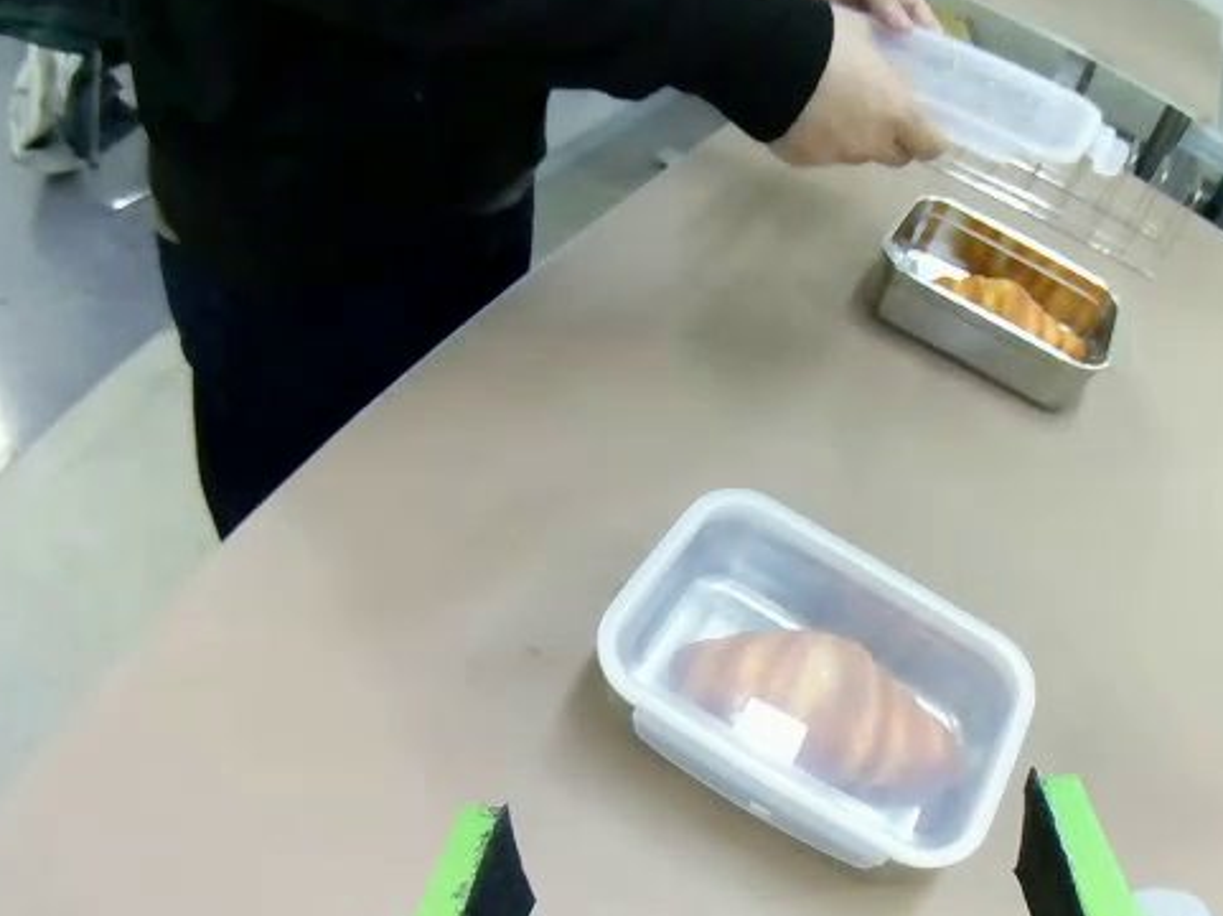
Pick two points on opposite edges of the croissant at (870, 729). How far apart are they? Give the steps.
True size ≈ 13.5 cm
Endpoints: (718, 639), (952, 779)
Size in the image = √((952 − 718)² + (779 − 639)²) = 273 px
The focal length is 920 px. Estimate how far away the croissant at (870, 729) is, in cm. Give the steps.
Distance from the camera = focal length × true size ÷ size in the image = 920 × 13.5 ÷ 273 = 45.5 cm
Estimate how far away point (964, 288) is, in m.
0.664
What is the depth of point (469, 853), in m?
0.130
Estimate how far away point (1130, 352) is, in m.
0.742
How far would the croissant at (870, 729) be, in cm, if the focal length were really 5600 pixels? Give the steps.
Distance from the camera = focal length × true size ÷ size in the image = 5600 × 13.5 ÷ 273 = 276.9 cm
